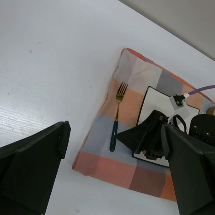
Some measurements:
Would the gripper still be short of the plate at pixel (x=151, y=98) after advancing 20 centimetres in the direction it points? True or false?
true
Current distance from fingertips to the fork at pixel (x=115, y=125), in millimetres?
roughly 334 millimetres
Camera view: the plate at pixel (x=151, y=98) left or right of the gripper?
The answer is right.
